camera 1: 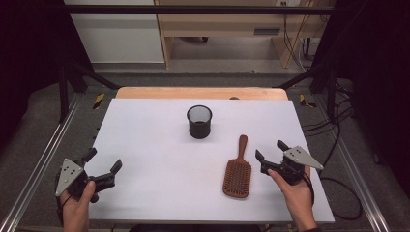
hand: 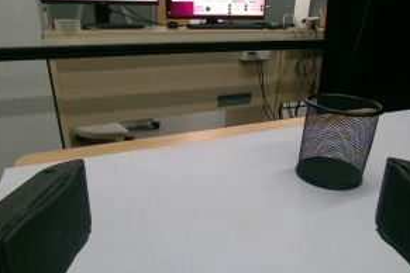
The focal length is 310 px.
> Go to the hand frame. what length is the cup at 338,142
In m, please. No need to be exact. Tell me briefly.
0.12 metres end to end.
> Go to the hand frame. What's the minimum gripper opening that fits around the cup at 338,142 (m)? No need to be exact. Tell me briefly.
Approximately 0.08 metres.
